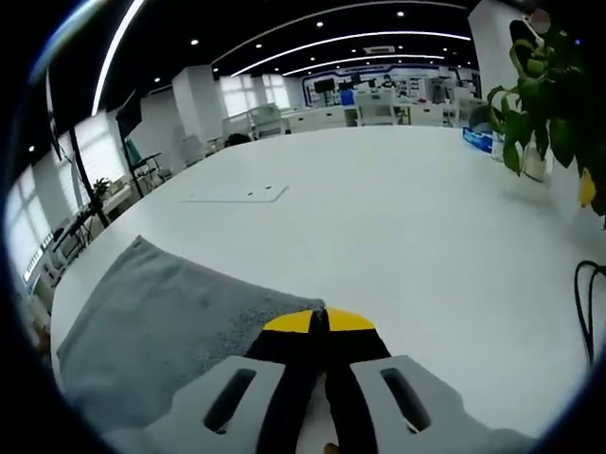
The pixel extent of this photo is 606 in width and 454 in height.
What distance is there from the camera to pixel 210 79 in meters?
3.388

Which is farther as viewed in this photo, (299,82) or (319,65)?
(299,82)

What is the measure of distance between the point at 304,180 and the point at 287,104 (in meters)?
6.582

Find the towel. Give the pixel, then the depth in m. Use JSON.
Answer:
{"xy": [161, 313], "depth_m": 0.131}

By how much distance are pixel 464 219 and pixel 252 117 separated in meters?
2.995

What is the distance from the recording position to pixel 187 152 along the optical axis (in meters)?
2.929

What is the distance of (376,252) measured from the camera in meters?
0.172

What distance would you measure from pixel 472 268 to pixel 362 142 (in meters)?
0.454

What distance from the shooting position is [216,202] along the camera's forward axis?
347mm

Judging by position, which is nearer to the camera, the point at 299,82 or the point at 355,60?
the point at 355,60

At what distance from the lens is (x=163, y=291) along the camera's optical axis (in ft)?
0.518

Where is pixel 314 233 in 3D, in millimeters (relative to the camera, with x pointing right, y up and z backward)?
(2, -13, -212)

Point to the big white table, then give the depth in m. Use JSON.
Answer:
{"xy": [398, 199], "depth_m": 0.237}

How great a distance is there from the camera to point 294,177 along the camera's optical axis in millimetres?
366

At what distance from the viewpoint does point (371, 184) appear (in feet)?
0.920

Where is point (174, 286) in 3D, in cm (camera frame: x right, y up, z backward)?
(-14.4, -6.8, -16.5)

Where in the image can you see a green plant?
(549, 85)

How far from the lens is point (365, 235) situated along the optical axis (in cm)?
19.4

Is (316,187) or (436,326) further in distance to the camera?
(316,187)

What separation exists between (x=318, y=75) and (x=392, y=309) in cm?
724.9
